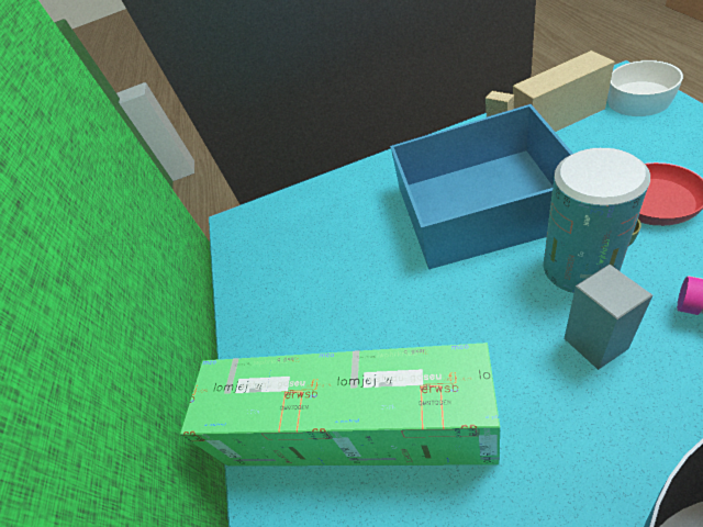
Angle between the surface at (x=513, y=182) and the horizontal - 0 deg
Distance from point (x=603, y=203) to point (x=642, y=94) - 30.0 centimeters
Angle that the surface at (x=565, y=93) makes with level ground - 90 deg
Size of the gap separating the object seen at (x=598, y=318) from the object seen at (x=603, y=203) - 2.5 centimeters
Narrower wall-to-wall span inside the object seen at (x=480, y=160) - 13.7 centimeters
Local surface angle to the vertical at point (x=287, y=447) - 0 deg
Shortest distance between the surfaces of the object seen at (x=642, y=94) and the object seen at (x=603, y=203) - 22.3 centimeters
